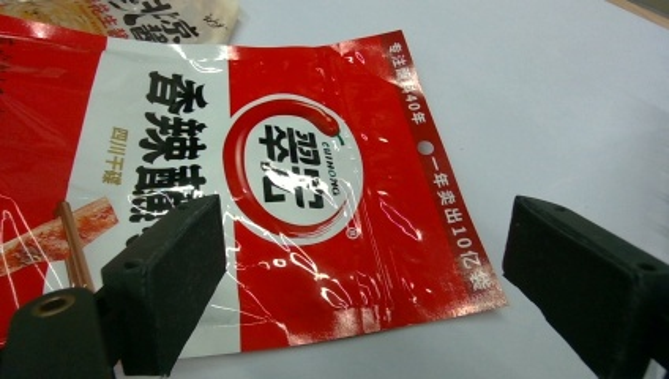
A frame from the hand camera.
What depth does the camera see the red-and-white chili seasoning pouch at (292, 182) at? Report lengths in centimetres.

15.1 cm.

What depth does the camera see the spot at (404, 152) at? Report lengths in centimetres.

16.8 cm.

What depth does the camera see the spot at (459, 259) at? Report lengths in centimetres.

14.2 cm.

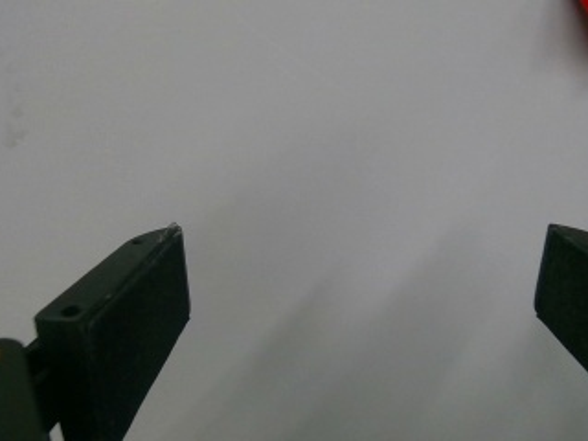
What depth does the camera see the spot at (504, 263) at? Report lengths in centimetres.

12.8 cm.

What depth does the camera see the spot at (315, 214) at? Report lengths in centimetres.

15.5 cm.

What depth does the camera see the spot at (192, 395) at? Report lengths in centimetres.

13.2 cm.

